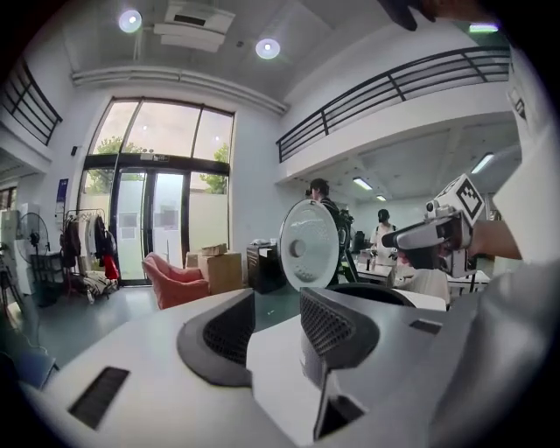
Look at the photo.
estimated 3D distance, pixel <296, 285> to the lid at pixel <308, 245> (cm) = 12
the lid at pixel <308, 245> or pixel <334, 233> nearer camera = lid at pixel <308, 245>
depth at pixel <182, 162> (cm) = 232
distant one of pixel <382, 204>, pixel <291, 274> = pixel <382, 204>
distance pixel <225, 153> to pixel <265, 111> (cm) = 191
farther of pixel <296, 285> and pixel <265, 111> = pixel <265, 111>
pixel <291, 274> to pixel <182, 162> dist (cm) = 320
